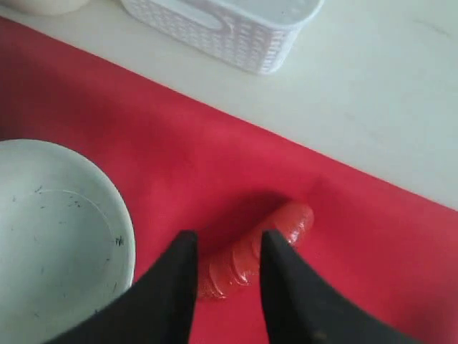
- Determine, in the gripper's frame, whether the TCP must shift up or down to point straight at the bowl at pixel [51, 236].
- Down
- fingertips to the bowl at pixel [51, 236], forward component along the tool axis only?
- 10 cm
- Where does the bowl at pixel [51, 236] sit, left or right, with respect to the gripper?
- Left
